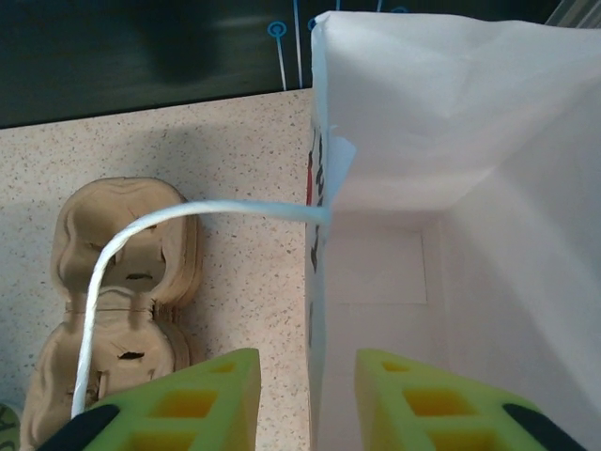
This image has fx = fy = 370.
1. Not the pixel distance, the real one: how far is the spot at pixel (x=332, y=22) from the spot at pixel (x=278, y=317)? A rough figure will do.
28 cm or so.
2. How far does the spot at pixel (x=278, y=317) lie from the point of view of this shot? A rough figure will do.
It's roughly 35 cm from the lens.
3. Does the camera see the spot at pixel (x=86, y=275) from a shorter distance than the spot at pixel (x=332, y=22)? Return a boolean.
False
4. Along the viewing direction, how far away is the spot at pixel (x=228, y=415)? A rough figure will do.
Depth: 6 cm.
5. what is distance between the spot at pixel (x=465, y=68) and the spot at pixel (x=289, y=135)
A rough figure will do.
I'd say 28 cm.
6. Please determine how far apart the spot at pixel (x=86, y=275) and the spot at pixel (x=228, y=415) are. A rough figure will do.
Somewhere around 27 cm.
